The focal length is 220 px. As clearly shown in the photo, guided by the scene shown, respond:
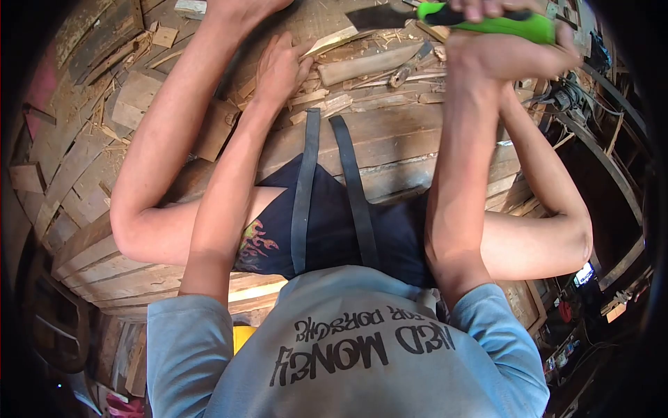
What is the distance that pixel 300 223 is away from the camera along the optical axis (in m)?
0.319

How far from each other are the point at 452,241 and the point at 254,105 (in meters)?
0.321

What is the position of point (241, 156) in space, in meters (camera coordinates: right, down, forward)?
(-0.119, -0.076, 0.260)

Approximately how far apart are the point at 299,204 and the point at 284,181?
0.169 ft

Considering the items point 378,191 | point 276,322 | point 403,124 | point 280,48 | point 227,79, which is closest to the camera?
point 276,322

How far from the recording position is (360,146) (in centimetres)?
34.9

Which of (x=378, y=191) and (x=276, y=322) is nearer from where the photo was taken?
(x=276, y=322)

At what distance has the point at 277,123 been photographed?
39.9 centimetres

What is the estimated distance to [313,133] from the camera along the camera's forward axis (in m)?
0.349

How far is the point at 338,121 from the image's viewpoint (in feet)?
1.201

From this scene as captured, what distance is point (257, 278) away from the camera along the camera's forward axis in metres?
0.603

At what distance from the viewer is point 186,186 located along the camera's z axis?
337 mm

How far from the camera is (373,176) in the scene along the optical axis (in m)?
0.410

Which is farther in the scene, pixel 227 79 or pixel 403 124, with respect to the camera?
pixel 403 124

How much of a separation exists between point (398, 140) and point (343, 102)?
0.462 ft

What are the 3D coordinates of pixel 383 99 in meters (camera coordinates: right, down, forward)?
(0.111, -0.244, 0.401)

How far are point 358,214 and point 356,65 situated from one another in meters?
0.271

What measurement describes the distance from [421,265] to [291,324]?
0.778 feet

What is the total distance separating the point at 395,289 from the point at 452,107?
25.0cm

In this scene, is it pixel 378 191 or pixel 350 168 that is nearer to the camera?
pixel 350 168

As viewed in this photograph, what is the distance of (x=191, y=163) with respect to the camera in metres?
0.382

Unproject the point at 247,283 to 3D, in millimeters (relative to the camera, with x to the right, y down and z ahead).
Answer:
(-262, 215, 608)

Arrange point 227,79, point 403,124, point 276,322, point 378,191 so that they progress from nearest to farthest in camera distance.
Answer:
point 276,322 → point 227,79 → point 403,124 → point 378,191
